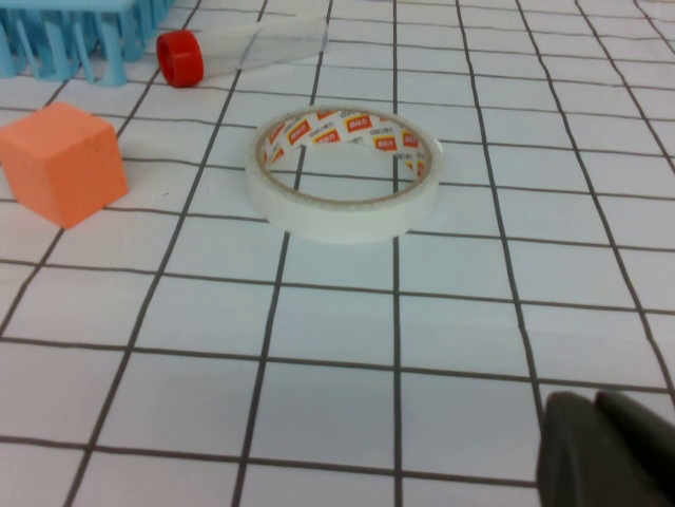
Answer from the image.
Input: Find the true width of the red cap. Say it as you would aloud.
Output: Three centimetres
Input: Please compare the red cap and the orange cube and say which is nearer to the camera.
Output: The orange cube
